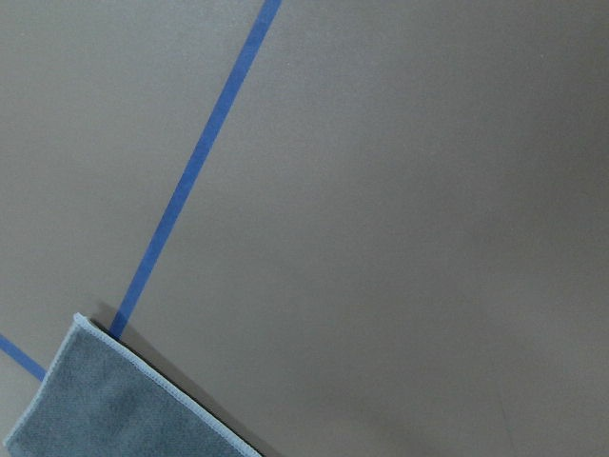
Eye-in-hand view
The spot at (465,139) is 0 cm above the table.
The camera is 25 cm above the table.
